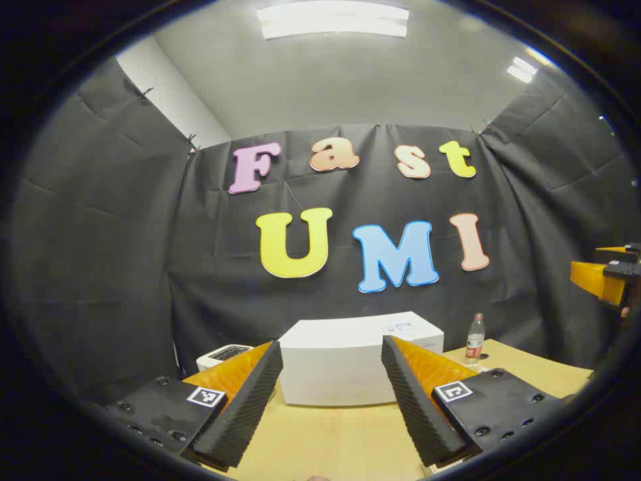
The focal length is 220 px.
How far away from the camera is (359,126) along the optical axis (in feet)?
3.829

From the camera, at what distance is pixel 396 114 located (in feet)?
6.911

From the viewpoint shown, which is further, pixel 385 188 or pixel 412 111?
pixel 412 111

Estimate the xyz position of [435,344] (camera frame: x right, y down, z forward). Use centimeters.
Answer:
(28.1, 29.0, 41.2)

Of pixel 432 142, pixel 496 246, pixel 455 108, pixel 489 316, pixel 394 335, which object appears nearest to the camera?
pixel 394 335

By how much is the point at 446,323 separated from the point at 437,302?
12.3 centimetres

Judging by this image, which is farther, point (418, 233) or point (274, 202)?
point (274, 202)

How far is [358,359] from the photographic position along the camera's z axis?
0.429 metres

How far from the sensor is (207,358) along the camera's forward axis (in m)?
0.512

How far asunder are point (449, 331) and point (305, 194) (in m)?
0.987

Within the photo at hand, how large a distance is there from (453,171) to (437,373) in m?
1.274

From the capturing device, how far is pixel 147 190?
31.59 inches

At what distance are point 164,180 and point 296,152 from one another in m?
0.791

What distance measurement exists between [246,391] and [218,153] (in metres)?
1.467

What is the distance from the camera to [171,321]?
823 millimetres

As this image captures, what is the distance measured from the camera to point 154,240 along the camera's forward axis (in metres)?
0.830

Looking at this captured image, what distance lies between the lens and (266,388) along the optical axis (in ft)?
0.302

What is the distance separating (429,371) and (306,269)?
2.671 feet

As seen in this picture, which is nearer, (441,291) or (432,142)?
(441,291)

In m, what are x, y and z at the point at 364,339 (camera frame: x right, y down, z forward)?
(0.112, 0.285, 0.483)

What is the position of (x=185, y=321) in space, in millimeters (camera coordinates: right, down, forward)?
(-676, 450, 837)

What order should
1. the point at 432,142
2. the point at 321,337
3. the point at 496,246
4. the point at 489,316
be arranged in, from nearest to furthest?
the point at 321,337, the point at 489,316, the point at 496,246, the point at 432,142

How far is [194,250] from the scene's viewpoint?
0.926m
